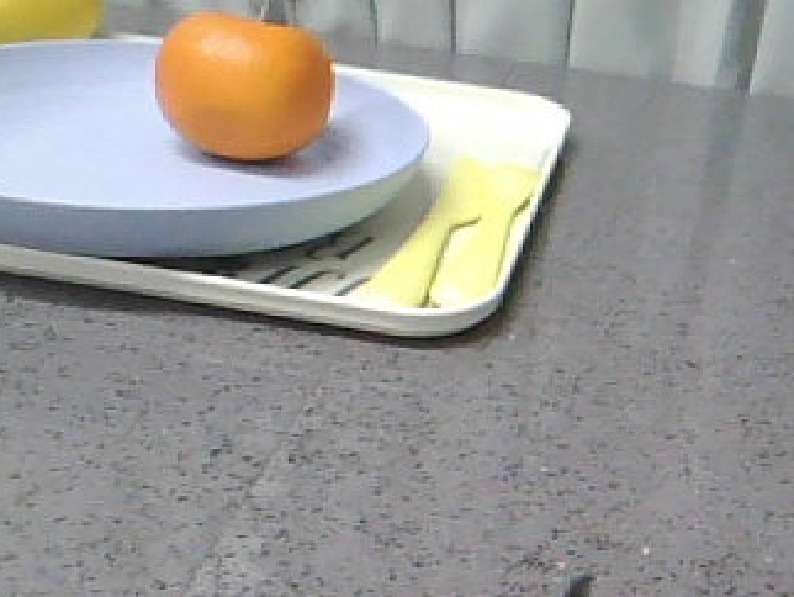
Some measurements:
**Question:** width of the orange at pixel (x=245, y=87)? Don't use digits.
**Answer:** seventy-one millimetres

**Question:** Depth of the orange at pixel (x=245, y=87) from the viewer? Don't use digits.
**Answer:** four hundred ninety-three millimetres

